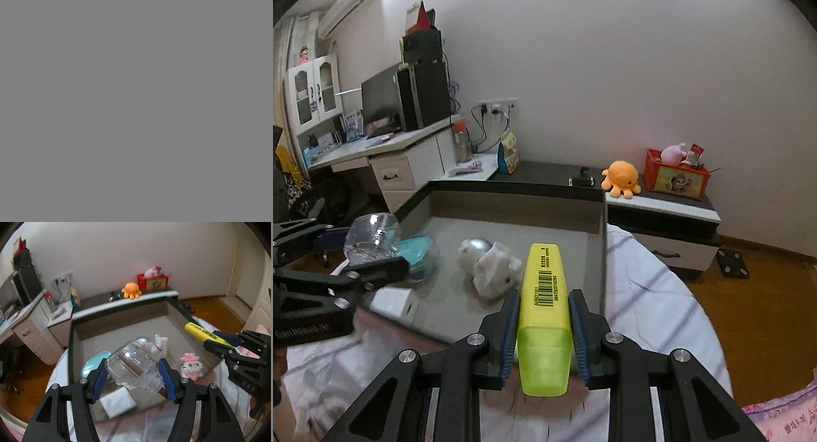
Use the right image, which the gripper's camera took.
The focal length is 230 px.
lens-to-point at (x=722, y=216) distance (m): 1.203
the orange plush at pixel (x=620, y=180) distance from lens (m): 0.984
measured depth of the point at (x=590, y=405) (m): 0.135
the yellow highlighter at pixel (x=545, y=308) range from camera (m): 0.104
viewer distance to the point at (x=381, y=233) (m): 0.151
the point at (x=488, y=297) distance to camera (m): 0.217
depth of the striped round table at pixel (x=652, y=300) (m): 0.214
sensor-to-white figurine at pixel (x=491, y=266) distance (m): 0.204
